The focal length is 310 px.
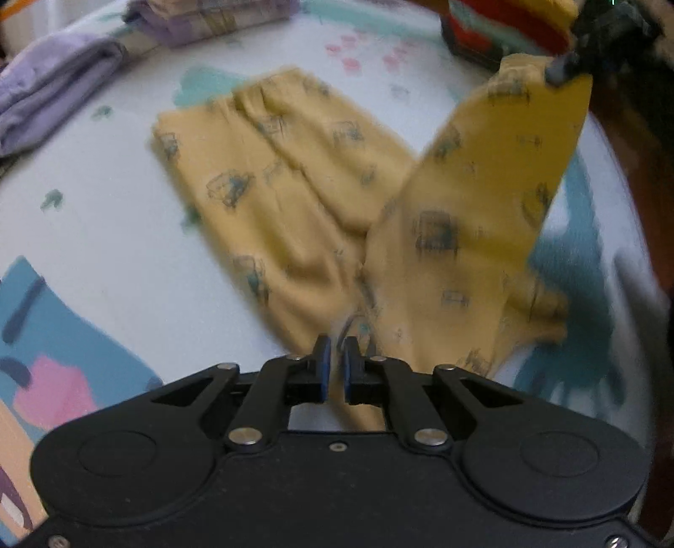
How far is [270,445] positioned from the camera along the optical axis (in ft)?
0.195

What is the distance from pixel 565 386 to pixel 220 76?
440 mm

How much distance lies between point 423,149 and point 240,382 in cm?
26.1

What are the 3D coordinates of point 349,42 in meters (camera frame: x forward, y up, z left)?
(0.378, 0.345, -0.015)

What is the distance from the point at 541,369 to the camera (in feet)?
0.622

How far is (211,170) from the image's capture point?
0.205m

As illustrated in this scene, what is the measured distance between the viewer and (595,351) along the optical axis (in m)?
0.208

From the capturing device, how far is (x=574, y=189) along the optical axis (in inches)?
12.77

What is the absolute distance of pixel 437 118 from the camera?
1.015ft

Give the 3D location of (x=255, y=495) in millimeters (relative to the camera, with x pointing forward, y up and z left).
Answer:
(46, -40, 15)

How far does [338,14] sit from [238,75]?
0.345 meters

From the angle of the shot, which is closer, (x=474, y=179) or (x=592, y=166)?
(x=474, y=179)

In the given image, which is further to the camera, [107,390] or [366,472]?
[107,390]

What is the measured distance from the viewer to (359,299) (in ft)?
0.596

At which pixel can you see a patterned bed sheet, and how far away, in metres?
[97,236], 0.168 metres

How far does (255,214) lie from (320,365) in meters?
0.126

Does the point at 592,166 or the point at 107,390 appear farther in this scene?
the point at 592,166

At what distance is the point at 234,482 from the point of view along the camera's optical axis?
1.90 inches
